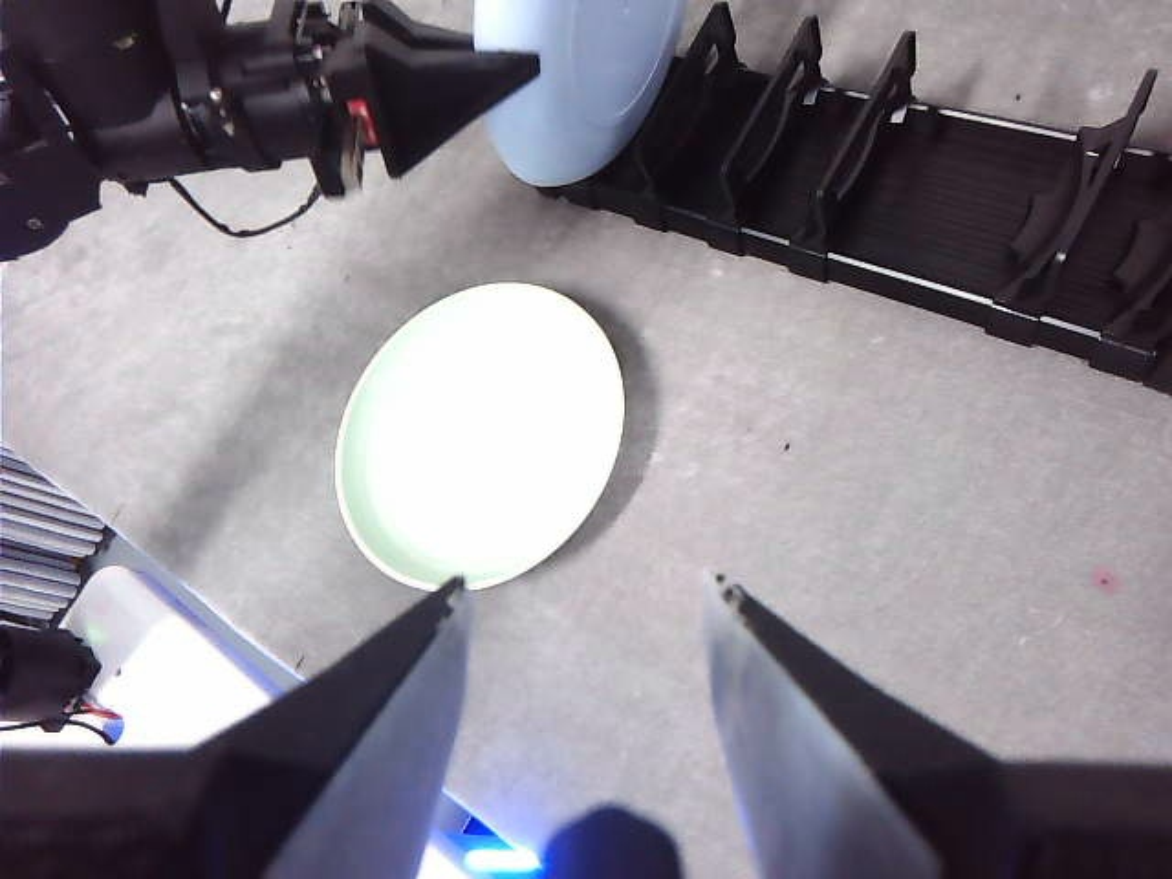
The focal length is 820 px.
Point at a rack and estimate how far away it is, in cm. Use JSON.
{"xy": [951, 184], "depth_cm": 45.9}
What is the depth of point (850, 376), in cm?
45.3
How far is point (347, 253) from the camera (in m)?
0.634
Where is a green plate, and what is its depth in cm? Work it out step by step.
Location: (484, 429)
Opposite edges: (364, 554), (596, 322)
Size in the image = sqrt((596 - 364)^2 + (554 - 322)^2) = 328 px
Physical size ≈ 20.0 cm
Distance = focal length * physical size / size in the image = 820 * 20.0 / 328 = 50.0 cm
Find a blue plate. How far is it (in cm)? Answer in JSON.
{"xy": [586, 75], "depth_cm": 40.7}
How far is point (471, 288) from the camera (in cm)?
57.8
